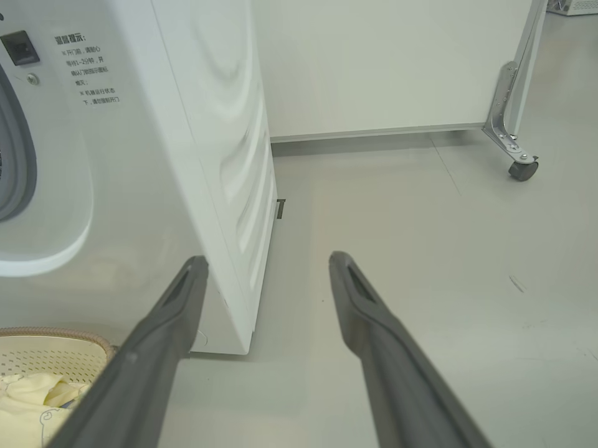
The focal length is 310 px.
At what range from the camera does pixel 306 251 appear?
66.1 cm

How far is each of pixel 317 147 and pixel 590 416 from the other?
80.8 cm

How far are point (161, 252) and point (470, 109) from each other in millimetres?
876

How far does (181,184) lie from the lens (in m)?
0.26

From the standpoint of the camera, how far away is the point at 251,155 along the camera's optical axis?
496mm

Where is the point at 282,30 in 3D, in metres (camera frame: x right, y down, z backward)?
(-0.037, -0.444, -0.700)

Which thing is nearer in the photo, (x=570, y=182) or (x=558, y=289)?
(x=558, y=289)

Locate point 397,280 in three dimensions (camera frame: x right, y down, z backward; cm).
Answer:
(18.4, 10.6, -59.7)

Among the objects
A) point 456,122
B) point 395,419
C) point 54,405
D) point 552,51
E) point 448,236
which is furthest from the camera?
point 552,51

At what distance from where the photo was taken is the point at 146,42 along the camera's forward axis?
0.664ft

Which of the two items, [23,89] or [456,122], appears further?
[456,122]

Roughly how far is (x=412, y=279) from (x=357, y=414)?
0.27 m

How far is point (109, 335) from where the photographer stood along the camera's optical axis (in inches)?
18.20

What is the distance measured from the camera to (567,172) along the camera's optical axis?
80.3 cm

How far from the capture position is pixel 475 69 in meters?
0.79

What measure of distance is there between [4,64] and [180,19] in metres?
0.14

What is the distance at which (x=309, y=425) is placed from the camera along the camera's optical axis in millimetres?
419

